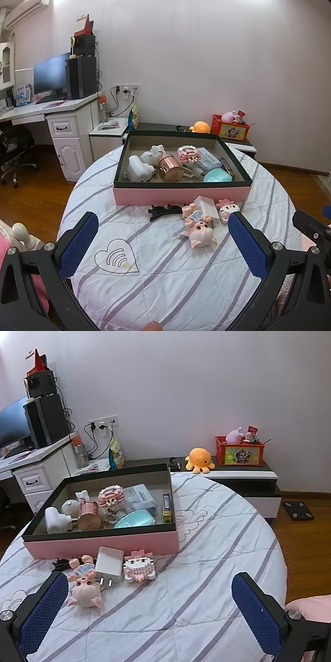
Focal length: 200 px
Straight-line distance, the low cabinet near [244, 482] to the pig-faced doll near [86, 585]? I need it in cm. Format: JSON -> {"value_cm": 119.8}
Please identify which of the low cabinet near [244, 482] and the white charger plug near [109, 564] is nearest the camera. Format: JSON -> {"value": "white charger plug"}
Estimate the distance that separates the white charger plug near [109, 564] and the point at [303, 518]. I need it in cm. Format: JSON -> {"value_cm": 163.6}
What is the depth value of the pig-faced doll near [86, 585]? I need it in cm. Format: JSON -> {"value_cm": 22.2}
